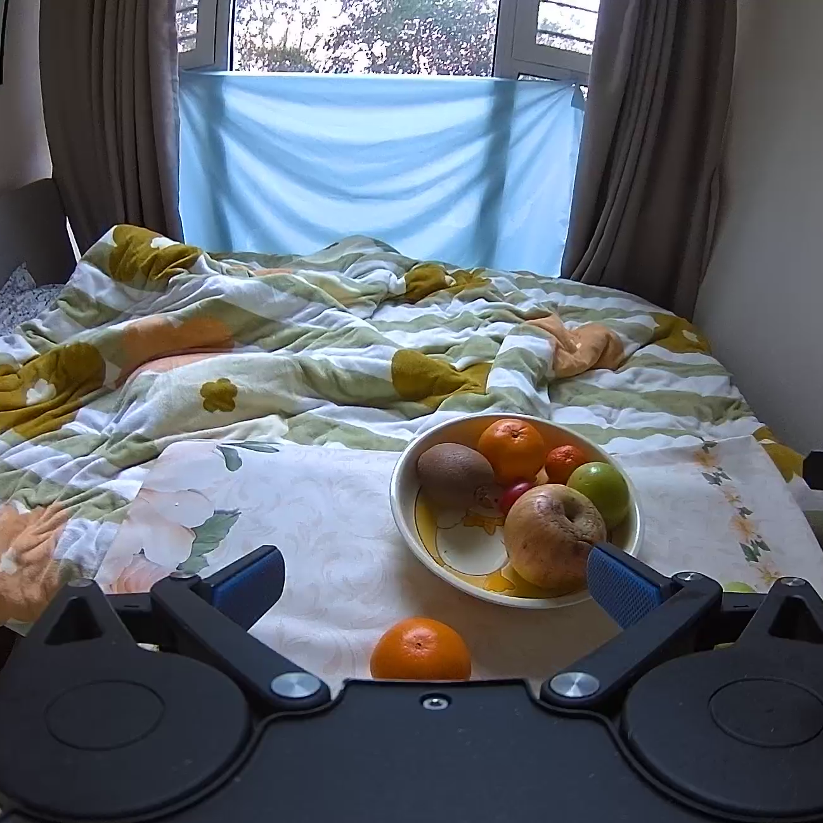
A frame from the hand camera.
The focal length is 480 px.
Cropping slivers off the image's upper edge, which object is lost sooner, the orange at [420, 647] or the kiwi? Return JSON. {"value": "the kiwi"}
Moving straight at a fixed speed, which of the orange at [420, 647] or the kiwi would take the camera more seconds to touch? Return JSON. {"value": "the kiwi"}
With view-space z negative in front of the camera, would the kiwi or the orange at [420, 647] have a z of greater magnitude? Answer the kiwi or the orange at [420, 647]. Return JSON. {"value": "the kiwi"}
